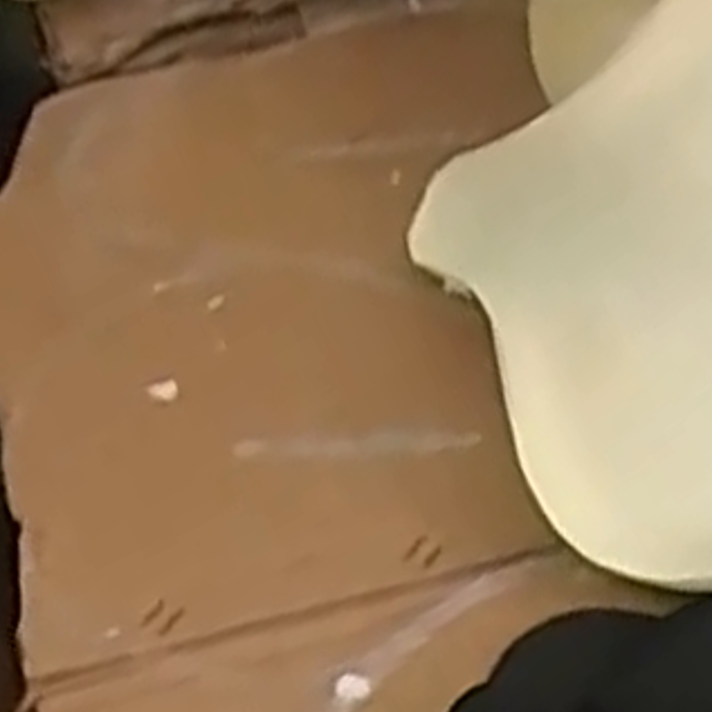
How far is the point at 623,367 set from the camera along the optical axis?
67.6 cm

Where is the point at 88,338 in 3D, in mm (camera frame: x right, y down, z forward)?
(-118, -7, 770)

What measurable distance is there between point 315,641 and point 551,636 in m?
0.09

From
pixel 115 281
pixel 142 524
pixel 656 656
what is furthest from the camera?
pixel 115 281

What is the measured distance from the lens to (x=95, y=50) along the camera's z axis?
90.3 centimetres

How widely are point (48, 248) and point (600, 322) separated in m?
0.27

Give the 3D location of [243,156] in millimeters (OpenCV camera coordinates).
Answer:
(-54, -97, 849)

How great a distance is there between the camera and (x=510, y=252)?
28.17 inches

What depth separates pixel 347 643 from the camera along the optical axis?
66.2 centimetres

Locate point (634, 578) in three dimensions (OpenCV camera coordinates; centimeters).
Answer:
(10.7, 8.5, 64.5)

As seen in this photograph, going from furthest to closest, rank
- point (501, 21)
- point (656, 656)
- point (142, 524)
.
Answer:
point (501, 21) → point (142, 524) → point (656, 656)

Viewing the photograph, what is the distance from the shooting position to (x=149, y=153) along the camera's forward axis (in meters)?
0.86

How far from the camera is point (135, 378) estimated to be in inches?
29.52

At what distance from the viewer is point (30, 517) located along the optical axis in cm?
71.2

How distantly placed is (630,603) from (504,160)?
204 millimetres

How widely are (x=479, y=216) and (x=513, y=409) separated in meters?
0.10

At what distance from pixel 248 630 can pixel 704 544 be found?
0.18m

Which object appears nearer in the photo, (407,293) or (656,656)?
(656,656)

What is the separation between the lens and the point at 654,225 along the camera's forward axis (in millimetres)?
689

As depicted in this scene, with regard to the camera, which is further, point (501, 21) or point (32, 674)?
point (501, 21)

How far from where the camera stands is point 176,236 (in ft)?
2.66

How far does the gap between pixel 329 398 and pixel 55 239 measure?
0.557ft

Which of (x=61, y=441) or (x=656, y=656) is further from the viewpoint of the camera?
(x=61, y=441)
